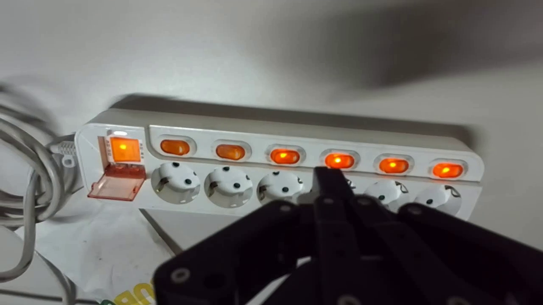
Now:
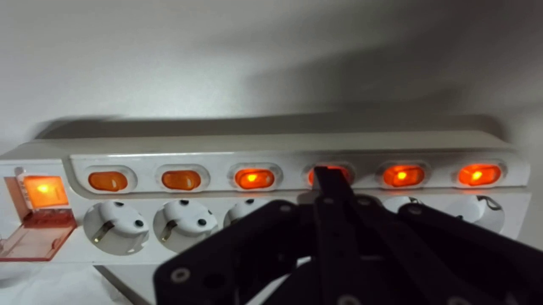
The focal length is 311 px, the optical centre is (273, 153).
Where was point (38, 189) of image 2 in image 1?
[119, 147]
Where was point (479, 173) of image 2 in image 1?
[447, 169]
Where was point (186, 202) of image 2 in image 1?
[227, 169]
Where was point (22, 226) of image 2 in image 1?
[104, 174]
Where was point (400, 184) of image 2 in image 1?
[390, 171]
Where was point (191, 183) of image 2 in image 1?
[238, 154]
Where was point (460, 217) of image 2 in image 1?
[430, 200]
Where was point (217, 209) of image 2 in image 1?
[254, 176]
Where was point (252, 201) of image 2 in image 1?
[277, 173]
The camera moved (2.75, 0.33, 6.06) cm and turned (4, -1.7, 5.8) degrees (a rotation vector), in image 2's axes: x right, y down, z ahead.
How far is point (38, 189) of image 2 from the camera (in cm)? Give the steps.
Same point in image 1: (119, 147)
Lens distortion: small
With the camera's turn undone = (119, 147) rotated by (-4, 1.7, -5.8) degrees = (131, 184)
Shift in x = 131 - 38 = 93 px
Pixels from centre = 131 - 273 = -142 px
Depth = (focal length * move right - pixels from centre * move ahead) / shift = (311 * 2.75 - (-142) * 6.06) / 93 = (855.25 - (-860.52)) / 93 = 1715.77 / 93 = 18.4 cm
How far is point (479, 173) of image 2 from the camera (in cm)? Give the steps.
Same point in image 1: (447, 169)
Lens distortion: small
With the camera's turn undone = (447, 169) rotated by (-4, 1.7, -5.8) degrees = (462, 173)
Shift in x = 462 - 479 = -17 px
Pixels from centre = 462 - 273 = 189 px
Depth = (focal length * move right - pixels from centre * move ahead) / shift = (311 * 2.75 - 189 * 6.06) / (-17) = (855.25 - 1145.34) / (-17) = -290.09 / (-17) = 17.1 cm
